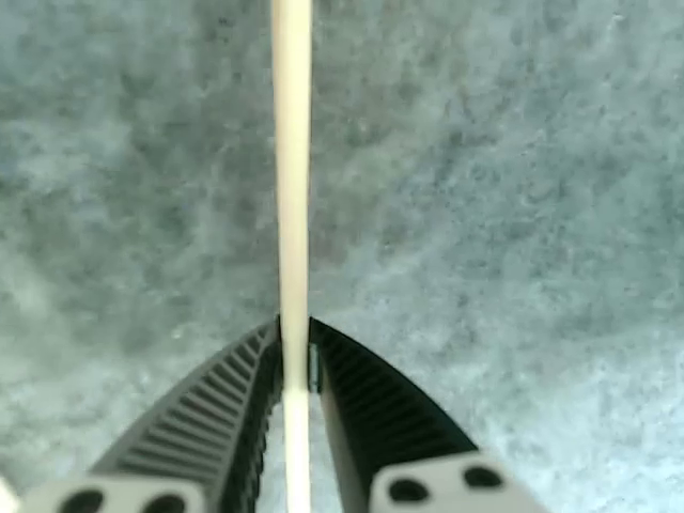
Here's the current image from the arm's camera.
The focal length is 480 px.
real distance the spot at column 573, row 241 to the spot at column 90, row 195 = 5.2 inches
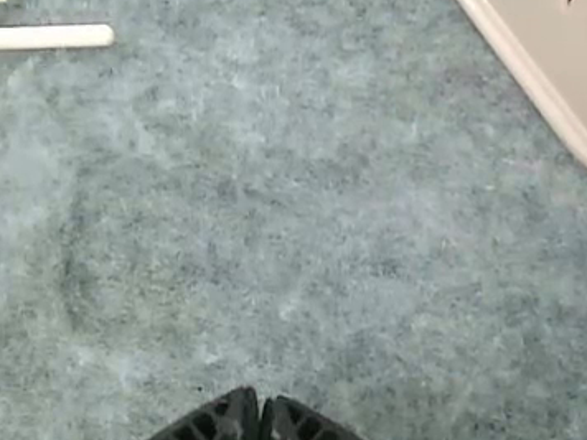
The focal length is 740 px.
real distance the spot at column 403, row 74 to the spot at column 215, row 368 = 3.8 inches
